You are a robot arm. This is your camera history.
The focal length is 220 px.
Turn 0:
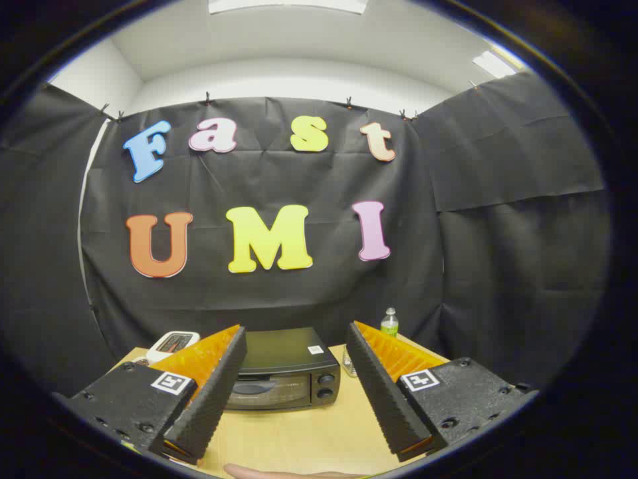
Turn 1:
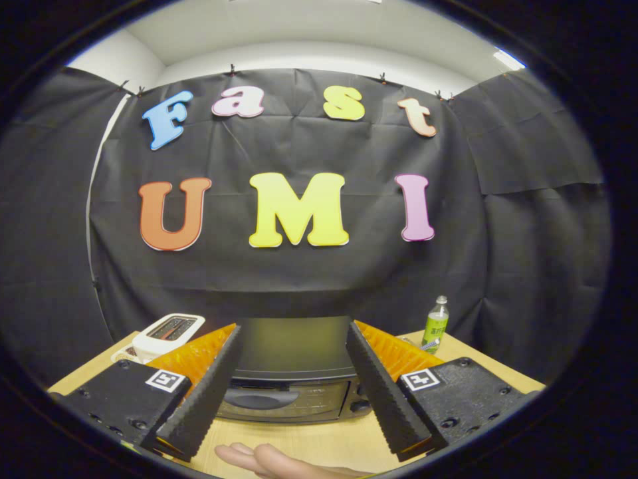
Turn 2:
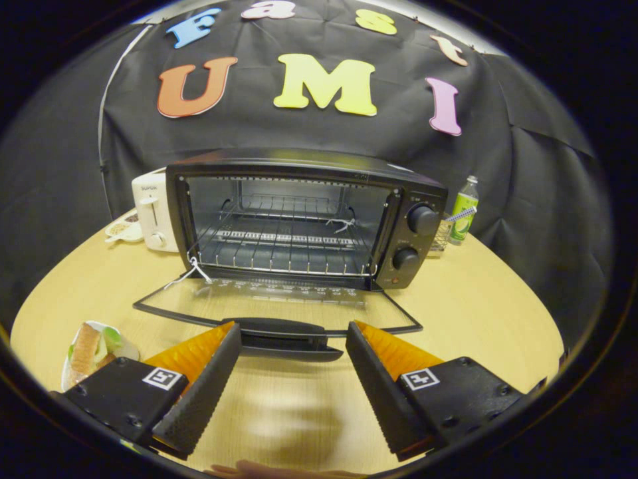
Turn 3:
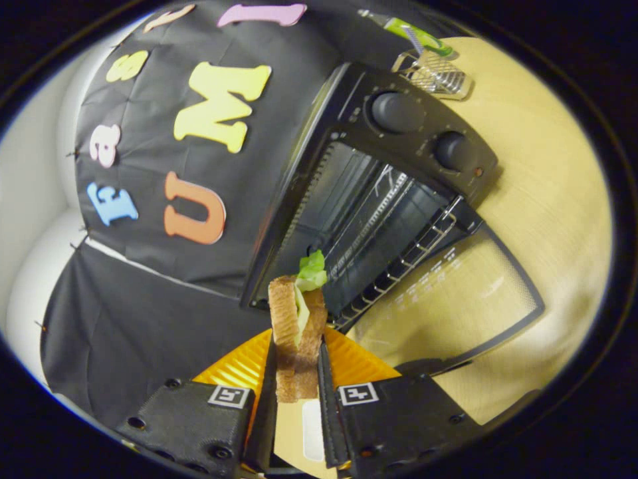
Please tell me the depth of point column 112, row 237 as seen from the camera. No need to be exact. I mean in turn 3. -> Roughly 0.94 metres from the viewpoint.
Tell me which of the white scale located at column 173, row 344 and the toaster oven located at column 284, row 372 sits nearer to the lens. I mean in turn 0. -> Should be the toaster oven.
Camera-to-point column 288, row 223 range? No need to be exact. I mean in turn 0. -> Roughly 1.01 metres.
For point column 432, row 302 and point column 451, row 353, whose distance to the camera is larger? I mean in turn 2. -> Point column 432, row 302, it's more distant.
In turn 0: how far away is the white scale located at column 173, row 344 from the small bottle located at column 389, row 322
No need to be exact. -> They're about 0.73 metres apart.
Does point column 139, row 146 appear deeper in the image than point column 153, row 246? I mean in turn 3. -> nope
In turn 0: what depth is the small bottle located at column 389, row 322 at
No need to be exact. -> Its depth is about 0.69 metres.
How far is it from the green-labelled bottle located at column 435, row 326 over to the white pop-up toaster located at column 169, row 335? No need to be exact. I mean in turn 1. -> roughly 0.70 metres
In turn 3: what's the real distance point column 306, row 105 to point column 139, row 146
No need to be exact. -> Around 0.76 metres, point to point.
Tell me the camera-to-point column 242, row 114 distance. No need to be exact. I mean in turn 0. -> About 1.07 metres.
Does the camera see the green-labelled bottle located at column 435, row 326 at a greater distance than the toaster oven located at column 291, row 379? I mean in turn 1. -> yep
